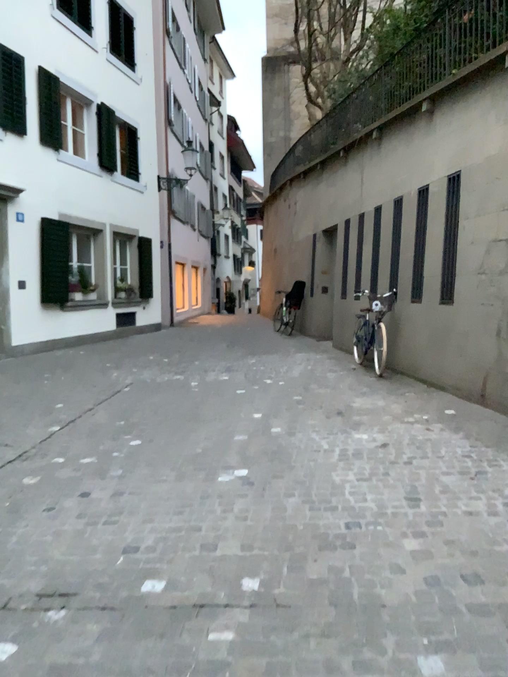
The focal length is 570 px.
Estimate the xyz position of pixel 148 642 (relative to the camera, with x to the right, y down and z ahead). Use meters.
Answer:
(-0.39, 1.16, 2.12)

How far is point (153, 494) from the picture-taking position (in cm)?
368

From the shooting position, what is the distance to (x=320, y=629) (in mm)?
2172

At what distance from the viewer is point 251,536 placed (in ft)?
9.84

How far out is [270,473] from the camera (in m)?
4.02

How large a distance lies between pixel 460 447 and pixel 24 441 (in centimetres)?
366

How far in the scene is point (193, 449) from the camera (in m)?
4.67

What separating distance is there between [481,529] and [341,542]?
0.76 m

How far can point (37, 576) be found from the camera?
2.69 meters

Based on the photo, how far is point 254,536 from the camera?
3.00 m

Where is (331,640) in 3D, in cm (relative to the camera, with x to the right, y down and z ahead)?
(29, 114, 211)

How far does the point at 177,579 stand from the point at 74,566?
558 millimetres

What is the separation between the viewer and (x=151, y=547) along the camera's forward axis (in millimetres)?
2926

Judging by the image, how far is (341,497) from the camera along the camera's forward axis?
138 inches

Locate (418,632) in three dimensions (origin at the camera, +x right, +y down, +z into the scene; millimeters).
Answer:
(620, 1130, 2137)
